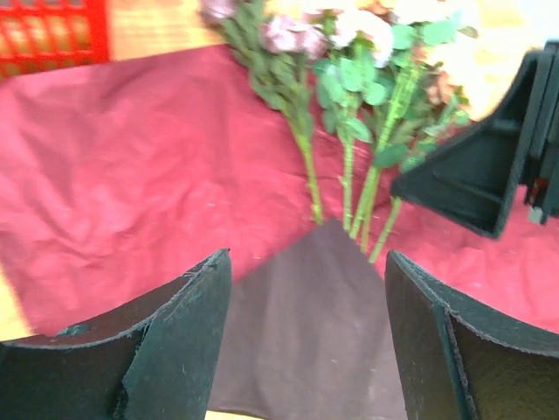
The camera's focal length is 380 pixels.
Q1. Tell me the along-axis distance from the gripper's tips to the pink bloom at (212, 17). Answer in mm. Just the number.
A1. 373

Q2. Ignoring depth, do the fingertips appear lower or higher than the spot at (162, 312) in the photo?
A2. higher

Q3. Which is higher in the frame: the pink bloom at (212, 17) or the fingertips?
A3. the pink bloom at (212, 17)

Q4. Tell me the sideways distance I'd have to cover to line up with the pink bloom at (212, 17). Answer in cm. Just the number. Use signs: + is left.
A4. 11.5

